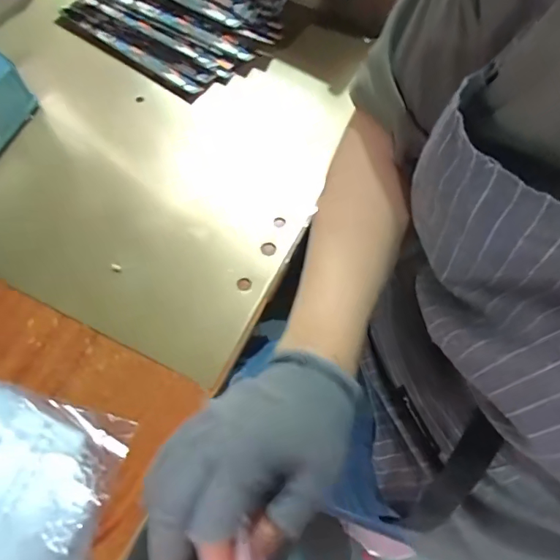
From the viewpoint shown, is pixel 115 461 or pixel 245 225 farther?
pixel 245 225

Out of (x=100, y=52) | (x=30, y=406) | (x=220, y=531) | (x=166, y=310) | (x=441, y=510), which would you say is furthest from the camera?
(x=166, y=310)

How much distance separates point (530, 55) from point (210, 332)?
2.198 feet

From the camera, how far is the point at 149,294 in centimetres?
74.1

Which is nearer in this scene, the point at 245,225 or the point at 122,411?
the point at 122,411

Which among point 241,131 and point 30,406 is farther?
point 241,131

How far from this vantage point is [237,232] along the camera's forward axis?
76.8 cm

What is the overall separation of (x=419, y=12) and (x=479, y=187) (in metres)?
0.149

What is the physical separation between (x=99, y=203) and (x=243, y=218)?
224 mm

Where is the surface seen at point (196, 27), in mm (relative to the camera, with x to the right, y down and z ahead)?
(-109, -329, 593)

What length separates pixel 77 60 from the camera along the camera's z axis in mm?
595

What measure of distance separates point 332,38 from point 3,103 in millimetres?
423

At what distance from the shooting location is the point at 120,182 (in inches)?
25.26

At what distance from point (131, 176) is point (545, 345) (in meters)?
0.570

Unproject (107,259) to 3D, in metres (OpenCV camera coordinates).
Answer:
(-0.260, -0.032, 0.698)

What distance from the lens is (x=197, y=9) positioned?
591 millimetres

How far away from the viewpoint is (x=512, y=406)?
23.0cm

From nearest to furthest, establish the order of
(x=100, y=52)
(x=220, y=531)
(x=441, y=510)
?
(x=220, y=531) < (x=441, y=510) < (x=100, y=52)

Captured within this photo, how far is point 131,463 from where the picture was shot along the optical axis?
0.390 m

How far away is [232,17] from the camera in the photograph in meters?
0.587

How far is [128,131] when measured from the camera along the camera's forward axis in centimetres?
58.7

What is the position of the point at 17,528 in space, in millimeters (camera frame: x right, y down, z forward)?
(-195, 184, 351)

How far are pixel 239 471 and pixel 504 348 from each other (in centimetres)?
13.9
